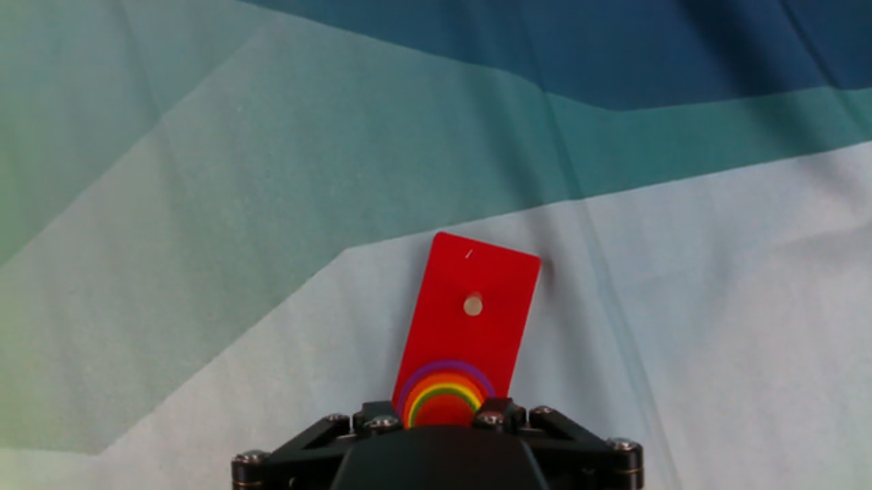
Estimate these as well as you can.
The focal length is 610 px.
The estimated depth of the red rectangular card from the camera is 32 centimetres.
